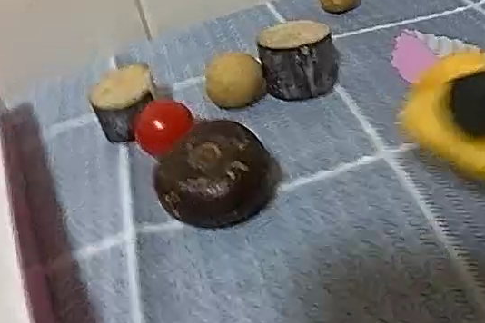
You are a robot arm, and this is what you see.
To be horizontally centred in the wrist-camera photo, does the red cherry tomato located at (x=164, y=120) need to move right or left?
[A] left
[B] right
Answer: B
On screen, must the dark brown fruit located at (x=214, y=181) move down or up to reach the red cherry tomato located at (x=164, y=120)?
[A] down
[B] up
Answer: B
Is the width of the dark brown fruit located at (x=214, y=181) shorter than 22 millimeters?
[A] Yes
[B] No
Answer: B
